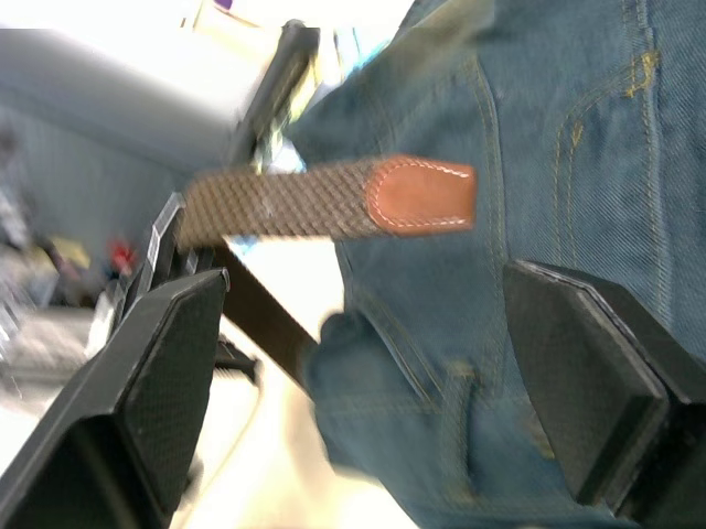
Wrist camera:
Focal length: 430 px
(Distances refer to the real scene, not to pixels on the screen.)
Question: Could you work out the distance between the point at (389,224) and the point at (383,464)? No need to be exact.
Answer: 13 cm.

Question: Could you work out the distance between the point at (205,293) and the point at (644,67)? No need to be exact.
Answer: 17 cm.

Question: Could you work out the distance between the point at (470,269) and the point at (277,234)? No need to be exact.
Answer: 10 cm.

